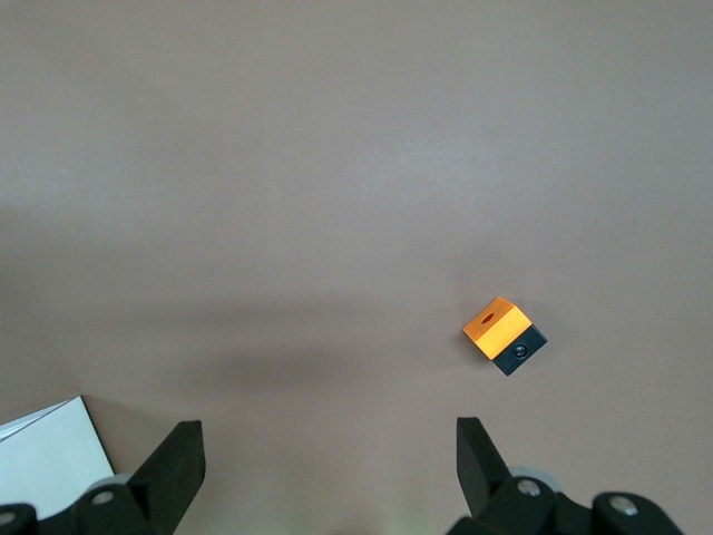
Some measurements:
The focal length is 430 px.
From the viewpoint of this photo, the orange block at <505, 333> is 0.553m away.
In this image, the depth of the spot at <471, 394> is roughly 0.639m.
The camera is separated from the spot at <10, 396> by 0.655m.
